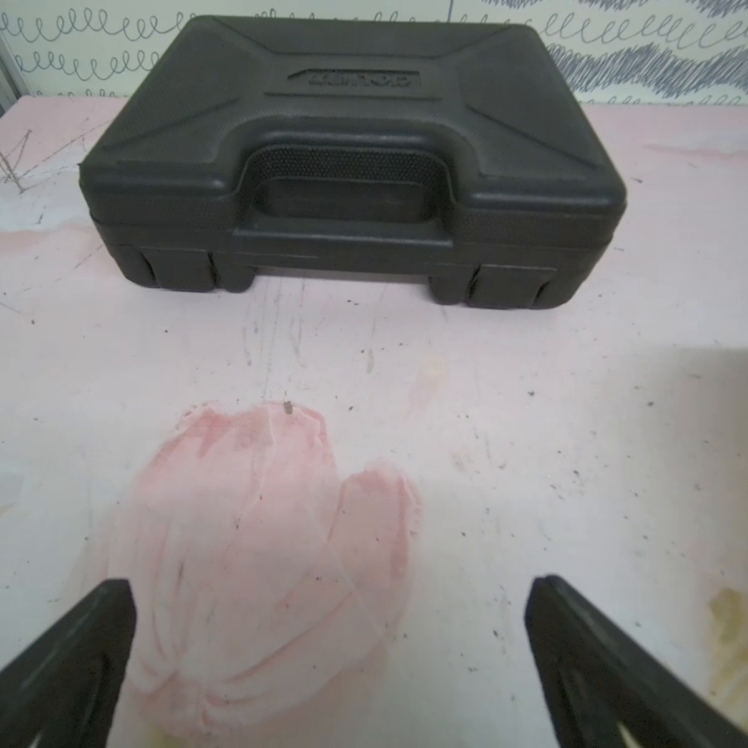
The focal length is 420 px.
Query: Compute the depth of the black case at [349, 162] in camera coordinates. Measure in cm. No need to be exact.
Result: roughly 20 centimetres
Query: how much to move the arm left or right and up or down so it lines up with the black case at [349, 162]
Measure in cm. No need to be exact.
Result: right: 1 centimetre, up: 8 centimetres
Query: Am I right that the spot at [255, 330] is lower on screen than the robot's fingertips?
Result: no
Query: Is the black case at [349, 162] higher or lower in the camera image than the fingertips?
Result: higher
